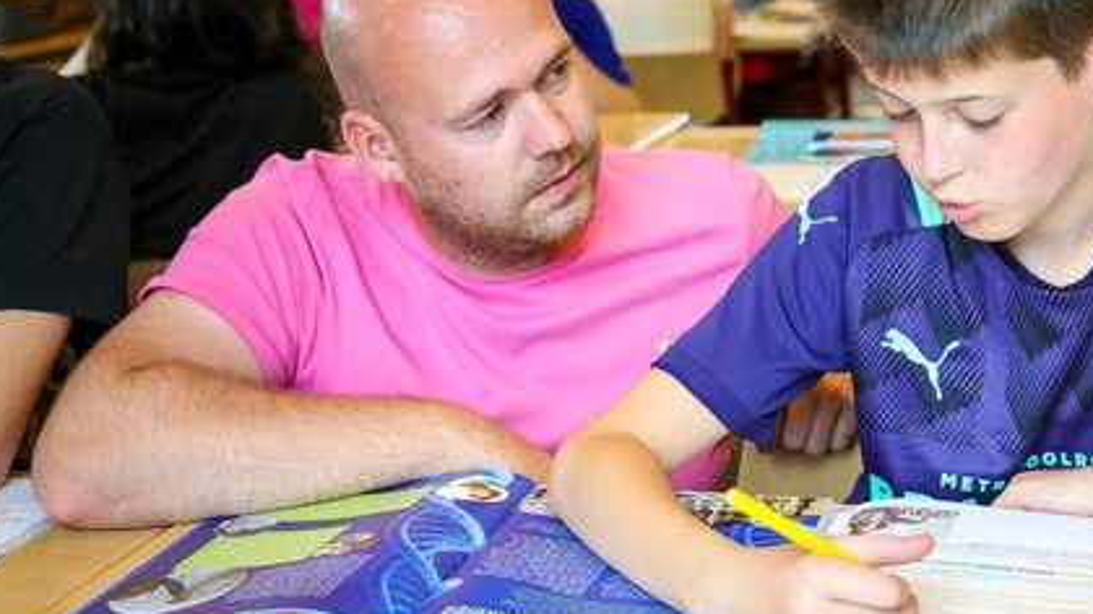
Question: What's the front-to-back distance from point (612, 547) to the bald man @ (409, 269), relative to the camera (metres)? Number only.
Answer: 0.27

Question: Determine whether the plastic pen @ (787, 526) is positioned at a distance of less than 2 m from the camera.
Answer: yes

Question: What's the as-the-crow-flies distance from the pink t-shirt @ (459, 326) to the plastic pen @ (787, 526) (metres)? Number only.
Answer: 0.37

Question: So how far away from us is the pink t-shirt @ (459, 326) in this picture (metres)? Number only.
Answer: 1.29

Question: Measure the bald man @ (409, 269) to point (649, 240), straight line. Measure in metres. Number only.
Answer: 0.13

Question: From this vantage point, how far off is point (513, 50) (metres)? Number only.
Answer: 1.23

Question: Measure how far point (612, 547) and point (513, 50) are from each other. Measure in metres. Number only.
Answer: 0.31

